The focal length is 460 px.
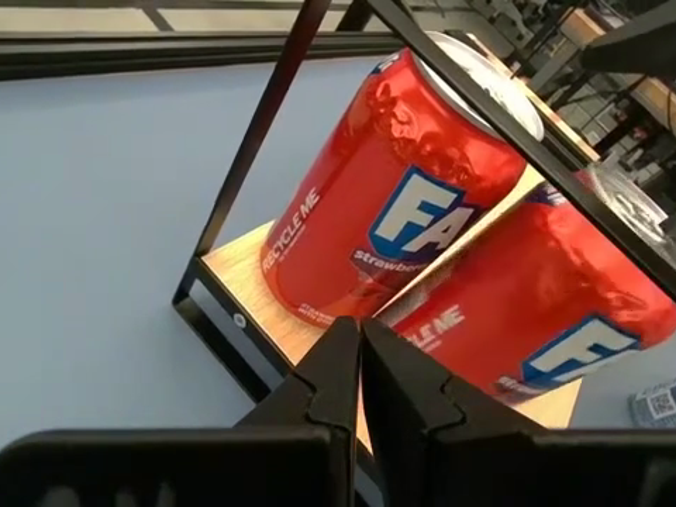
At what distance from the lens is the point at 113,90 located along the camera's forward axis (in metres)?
0.30

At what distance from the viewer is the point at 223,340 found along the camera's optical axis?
0.764 feet

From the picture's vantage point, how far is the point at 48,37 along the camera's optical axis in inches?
11.07

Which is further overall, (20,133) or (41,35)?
(41,35)

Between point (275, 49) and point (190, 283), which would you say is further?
point (275, 49)

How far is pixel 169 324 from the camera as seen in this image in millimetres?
224

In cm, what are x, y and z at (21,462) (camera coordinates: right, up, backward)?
(-2.5, -1.6, -3.4)

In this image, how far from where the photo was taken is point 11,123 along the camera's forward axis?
243 mm

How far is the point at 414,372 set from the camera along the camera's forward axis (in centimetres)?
7.6

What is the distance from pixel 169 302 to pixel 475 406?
0.20 meters

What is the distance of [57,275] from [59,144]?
88mm

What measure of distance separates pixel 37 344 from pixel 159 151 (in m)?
0.15

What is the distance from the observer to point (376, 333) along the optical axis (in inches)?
3.75

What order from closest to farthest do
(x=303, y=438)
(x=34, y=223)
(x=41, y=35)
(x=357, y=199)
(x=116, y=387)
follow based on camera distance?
(x=303, y=438) → (x=357, y=199) → (x=116, y=387) → (x=34, y=223) → (x=41, y=35)

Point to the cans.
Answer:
[403, 211]

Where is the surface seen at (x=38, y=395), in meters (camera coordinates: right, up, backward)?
(-0.121, -0.057, -0.176)

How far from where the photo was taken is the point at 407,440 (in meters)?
0.07

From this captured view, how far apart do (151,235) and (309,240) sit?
0.11 m
